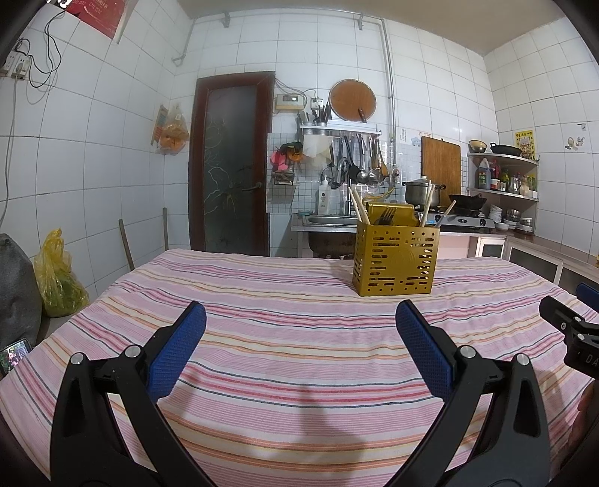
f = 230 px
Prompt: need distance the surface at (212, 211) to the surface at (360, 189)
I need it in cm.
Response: 114.6

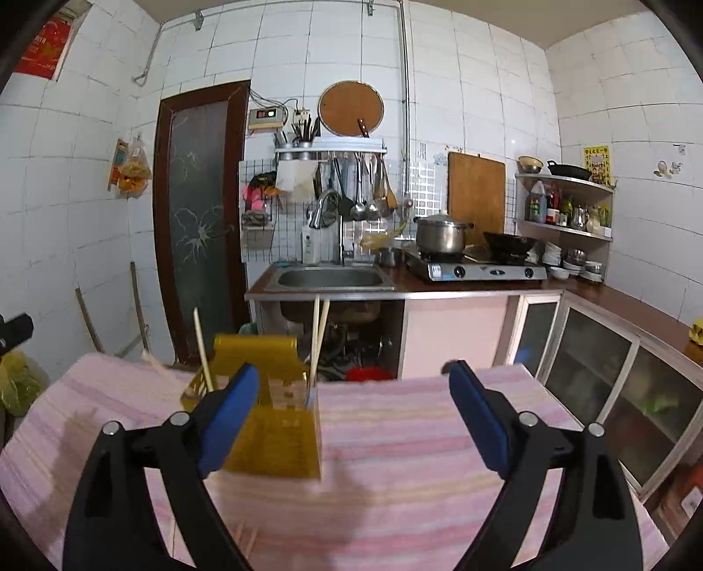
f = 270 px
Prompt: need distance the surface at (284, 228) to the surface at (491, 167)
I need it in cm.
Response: 135.8

